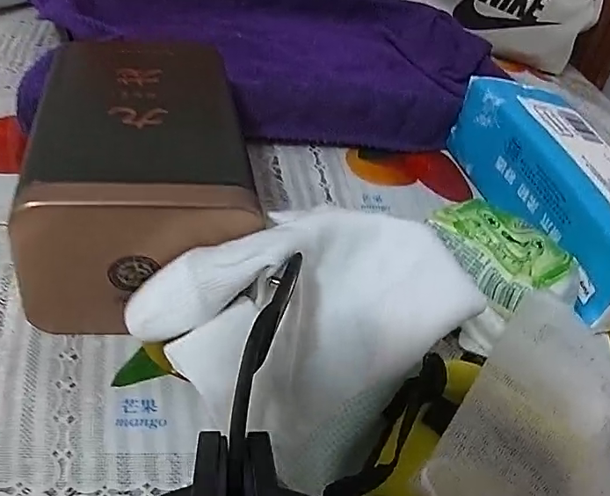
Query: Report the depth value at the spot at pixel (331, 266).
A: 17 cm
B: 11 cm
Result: A: 17 cm
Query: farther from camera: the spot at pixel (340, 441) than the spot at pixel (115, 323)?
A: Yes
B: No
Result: B: No
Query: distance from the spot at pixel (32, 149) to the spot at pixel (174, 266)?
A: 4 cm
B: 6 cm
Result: B: 6 cm
